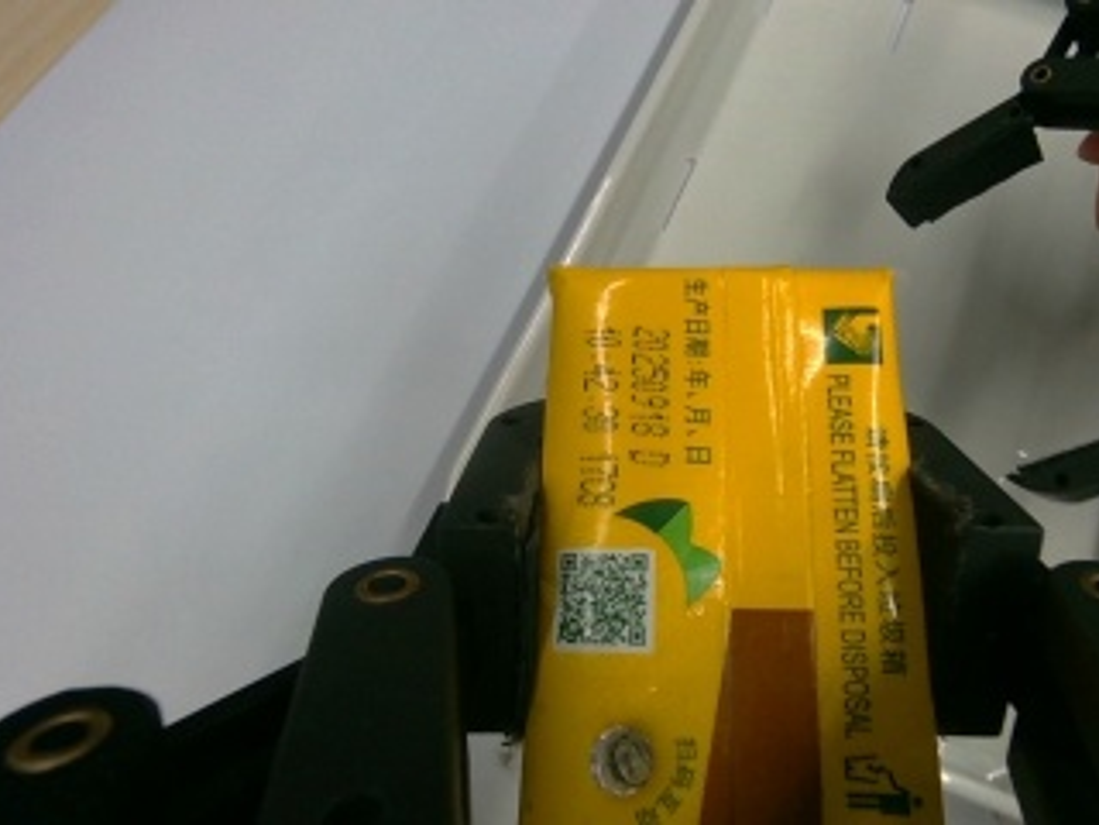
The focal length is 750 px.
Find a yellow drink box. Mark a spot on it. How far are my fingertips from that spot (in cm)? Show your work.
Where the fingertips would meet: pixel (702, 462), depth ≈ 11.4 cm
Yellow drink box: pixel (733, 696), depth ≈ 7.3 cm
Forward = object depth - fingertip depth = 7.3 - 11.4 = -4.1 cm
Right of the fingertips ≈ 0.0 cm
Down from the fingertips ≈ 2.0 cm
Total distance = sqrt(forward^2 + right^2 + down^2) = sqrt((-4.1)^2 + 0.0^2 + 2.0^2) = 4.6 cm
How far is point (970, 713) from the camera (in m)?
0.075
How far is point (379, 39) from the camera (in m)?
0.313
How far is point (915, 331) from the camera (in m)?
0.265
